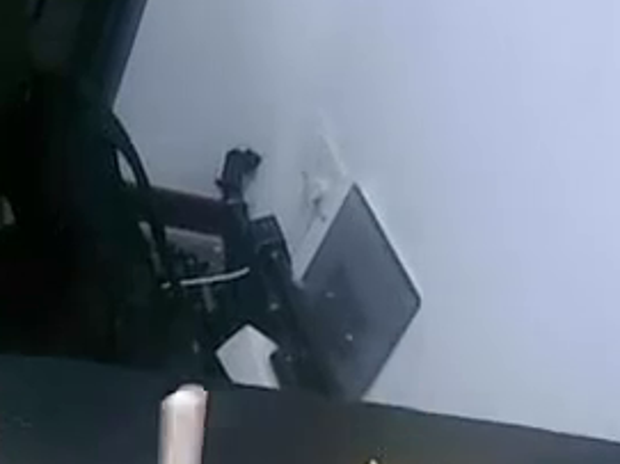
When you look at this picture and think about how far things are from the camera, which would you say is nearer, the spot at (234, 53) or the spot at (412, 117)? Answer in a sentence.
I'd say the spot at (412, 117).
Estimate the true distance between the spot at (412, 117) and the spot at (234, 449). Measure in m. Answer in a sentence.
The distance is about 0.725 m.
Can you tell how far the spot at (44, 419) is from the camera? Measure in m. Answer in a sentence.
I'd say 0.384 m.
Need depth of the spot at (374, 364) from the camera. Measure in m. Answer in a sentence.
The camera is 1.129 m from the spot at (374, 364).
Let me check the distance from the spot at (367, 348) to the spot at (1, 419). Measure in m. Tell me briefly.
Estimated: 0.787 m.
